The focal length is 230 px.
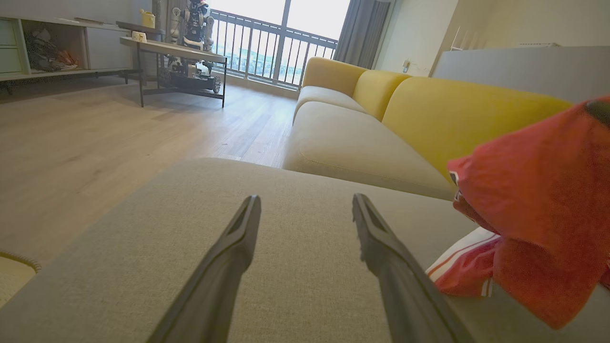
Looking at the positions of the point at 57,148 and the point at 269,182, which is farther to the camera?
the point at 57,148

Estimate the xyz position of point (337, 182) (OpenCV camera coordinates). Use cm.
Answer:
(6.7, 0.2, 50.4)

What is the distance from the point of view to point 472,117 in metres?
0.834

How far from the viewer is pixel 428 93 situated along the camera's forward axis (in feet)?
3.874

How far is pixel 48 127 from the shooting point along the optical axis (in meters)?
1.195

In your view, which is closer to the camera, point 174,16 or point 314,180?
point 314,180

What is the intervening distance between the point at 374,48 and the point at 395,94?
235.3cm

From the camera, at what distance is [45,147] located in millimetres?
1036

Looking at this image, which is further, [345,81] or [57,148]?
[345,81]

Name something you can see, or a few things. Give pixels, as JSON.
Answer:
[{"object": "garment", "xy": [533, 209]}, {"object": "hanging red cloth", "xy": [538, 191]}]

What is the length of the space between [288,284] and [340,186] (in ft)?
0.884

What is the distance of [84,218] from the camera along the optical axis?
0.745m

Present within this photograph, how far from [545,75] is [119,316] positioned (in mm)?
1440

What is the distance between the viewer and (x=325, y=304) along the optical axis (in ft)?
0.787

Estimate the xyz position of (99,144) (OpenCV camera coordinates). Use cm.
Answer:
(-106.3, -19.3, 116.4)

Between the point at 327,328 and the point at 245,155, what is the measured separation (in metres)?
1.324

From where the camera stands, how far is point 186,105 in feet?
6.836

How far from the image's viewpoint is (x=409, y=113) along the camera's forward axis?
1.316 m
